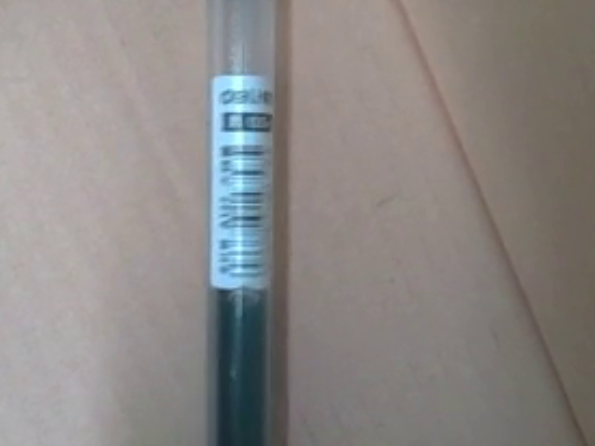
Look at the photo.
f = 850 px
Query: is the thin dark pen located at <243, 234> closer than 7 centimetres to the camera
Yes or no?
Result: No.
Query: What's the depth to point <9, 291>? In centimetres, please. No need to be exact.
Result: I'd say 11 centimetres.
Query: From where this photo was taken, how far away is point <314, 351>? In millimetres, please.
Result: The camera is 118 millimetres from point <314, 351>.
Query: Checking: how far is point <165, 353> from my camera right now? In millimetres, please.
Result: Roughly 113 millimetres from the viewpoint.
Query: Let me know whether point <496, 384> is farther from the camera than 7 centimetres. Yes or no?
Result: Yes.
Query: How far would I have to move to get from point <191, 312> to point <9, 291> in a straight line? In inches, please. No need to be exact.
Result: Somewhere around 1 inch.
